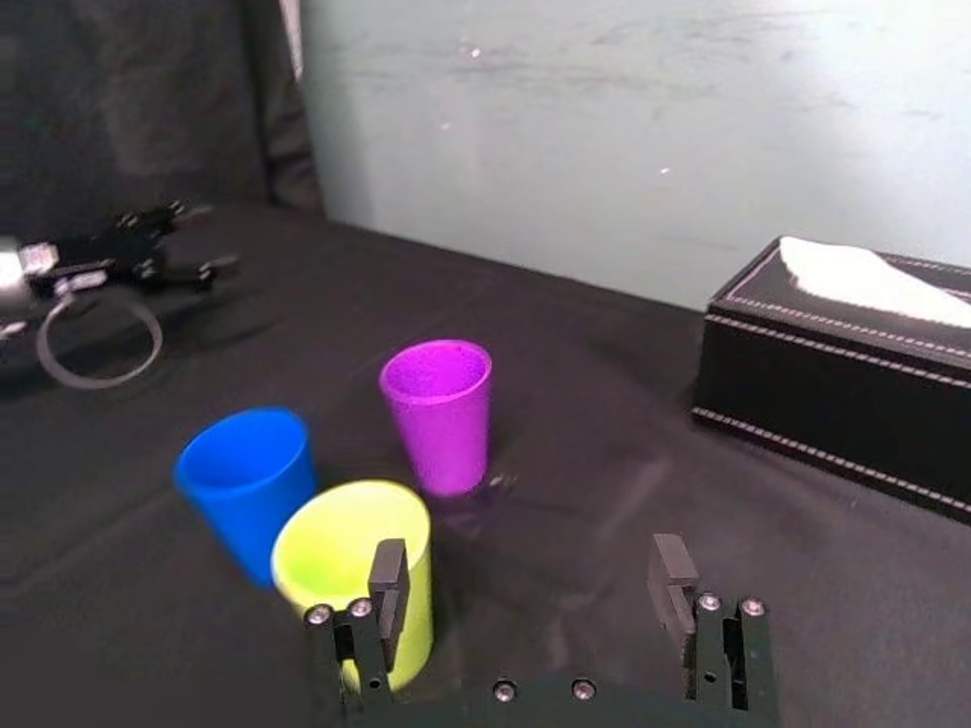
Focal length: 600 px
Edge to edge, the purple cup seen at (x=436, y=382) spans five centimetres.
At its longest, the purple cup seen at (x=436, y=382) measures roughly ten centimetres.
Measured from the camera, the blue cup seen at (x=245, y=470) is thirty-four centimetres away.
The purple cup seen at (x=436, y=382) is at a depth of thirty-nine centimetres.
